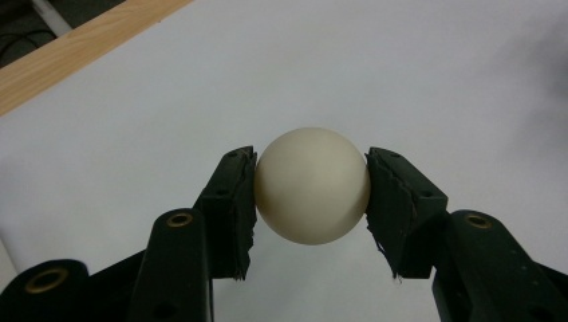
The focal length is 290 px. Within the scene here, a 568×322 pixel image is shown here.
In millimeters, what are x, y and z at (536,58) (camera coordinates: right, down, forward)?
(246, -100, 281)

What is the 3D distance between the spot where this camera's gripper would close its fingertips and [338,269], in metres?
0.11

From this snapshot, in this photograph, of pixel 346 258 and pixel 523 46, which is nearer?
pixel 346 258

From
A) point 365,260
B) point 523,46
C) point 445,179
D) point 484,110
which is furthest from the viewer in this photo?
point 523,46

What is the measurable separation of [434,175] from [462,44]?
0.516 feet

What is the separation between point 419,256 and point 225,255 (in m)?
0.05

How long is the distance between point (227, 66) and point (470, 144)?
23.2 centimetres

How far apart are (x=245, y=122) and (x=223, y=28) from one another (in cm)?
12.9

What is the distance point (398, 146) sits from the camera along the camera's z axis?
0.24 metres

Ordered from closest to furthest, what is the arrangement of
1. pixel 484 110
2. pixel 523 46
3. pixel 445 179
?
pixel 445 179 < pixel 484 110 < pixel 523 46

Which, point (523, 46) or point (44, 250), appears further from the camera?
point (523, 46)

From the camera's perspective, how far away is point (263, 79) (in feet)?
0.92

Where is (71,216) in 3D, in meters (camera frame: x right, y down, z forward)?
(-0.164, 0.043, 0.223)

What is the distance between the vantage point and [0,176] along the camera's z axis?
24.2cm

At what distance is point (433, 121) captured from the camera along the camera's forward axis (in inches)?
9.92

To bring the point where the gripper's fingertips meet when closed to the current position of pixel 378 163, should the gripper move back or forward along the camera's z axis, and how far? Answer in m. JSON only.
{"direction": "back", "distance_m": 0.023}

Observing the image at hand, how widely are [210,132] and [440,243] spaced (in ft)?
0.70

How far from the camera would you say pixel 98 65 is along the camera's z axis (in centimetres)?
29.8

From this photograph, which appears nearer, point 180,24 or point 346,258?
point 346,258

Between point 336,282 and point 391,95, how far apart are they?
170mm

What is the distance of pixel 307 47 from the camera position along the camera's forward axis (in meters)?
0.30

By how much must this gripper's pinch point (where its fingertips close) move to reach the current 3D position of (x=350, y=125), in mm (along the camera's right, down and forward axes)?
(48, -39, 139)

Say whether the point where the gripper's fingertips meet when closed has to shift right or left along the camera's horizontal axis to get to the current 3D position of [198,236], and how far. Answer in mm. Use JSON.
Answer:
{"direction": "left", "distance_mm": 29}

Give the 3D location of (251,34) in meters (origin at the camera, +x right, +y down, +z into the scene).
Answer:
(-0.035, -0.136, 0.310)

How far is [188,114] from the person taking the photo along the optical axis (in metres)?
0.26

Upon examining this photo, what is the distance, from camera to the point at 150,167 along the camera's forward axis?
241 millimetres

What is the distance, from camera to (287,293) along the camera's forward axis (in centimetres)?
19.3
